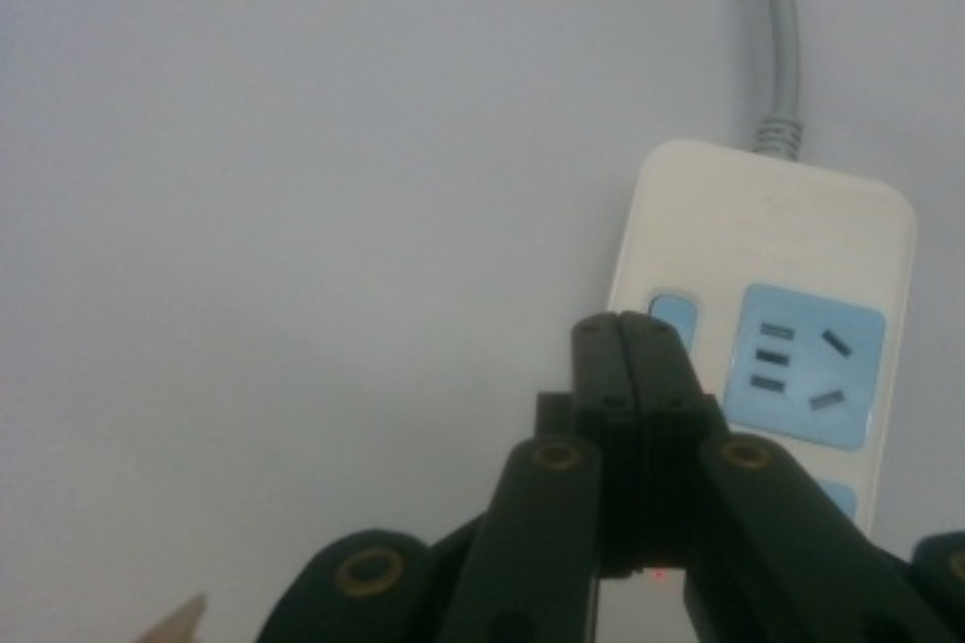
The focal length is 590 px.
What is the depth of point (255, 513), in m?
0.16
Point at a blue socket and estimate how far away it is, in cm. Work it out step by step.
Pixel: (802, 365)
Opposite edges: (735, 350), (876, 383)
Size in pixels = sqrt((876 - 735)^2 + (383 - 350)^2) = 145 px
Actual size ≈ 3.4 cm
Depth = focal length * actual size / size in pixels = 590 * 3.4 / 145 = 13.8 cm
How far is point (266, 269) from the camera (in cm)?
17.3
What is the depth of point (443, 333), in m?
0.17
